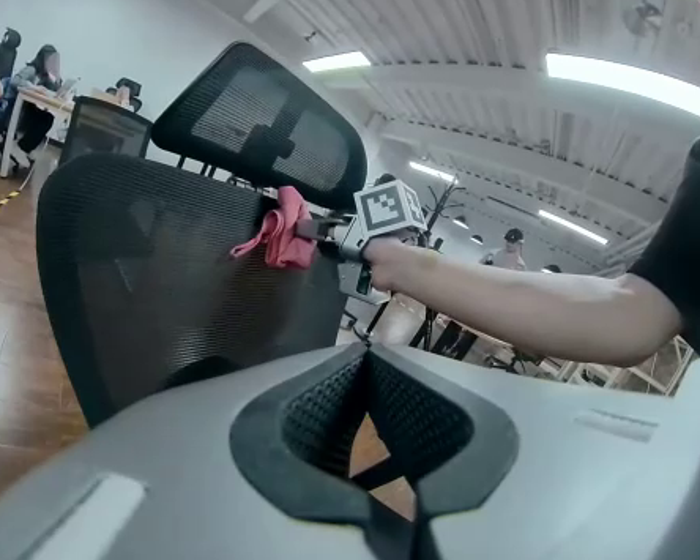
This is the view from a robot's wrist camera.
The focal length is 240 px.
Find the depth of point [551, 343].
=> From the lens, point [551, 343] is about 0.221 metres away.
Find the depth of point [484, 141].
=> From the lens, point [484, 141] is about 2.923 metres away.
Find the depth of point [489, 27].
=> From the lens, point [489, 27] is about 1.088 metres away.
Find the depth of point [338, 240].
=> From the lens, point [338, 240] is about 0.323 metres away.
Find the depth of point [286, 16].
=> From the lens, point [286, 16] is about 1.953 metres away.
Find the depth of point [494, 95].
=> From the lens, point [494, 95] is about 1.647 metres away.
